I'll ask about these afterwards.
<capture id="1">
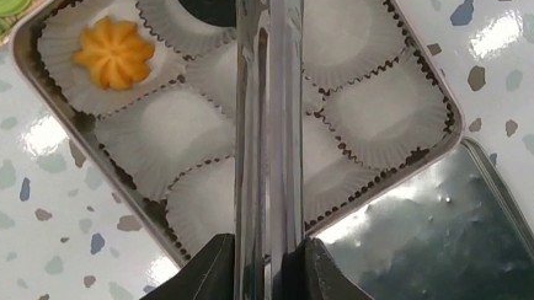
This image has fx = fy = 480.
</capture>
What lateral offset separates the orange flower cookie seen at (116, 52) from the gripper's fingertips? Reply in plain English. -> The lateral shift required before the jaws line up with the orange flower cookie seen at (116, 52) is 3.7 inches left.
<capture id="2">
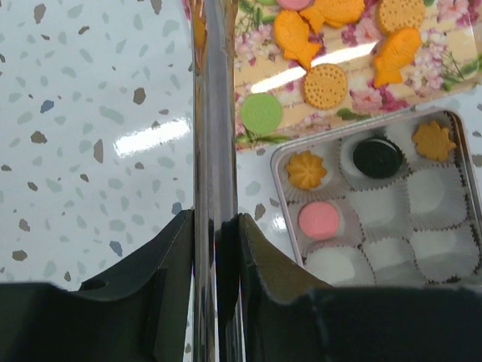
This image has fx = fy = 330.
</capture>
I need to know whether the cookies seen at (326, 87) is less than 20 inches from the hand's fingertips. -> Yep.
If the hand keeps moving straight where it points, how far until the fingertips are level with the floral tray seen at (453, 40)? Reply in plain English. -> The axial distance from the jaws to the floral tray seen at (453, 40) is 9.5 inches.
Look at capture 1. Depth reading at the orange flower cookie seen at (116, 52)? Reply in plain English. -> Along the camera's viewing axis, the orange flower cookie seen at (116, 52) is 10.8 inches out.
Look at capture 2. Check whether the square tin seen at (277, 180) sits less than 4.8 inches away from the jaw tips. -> Nope.
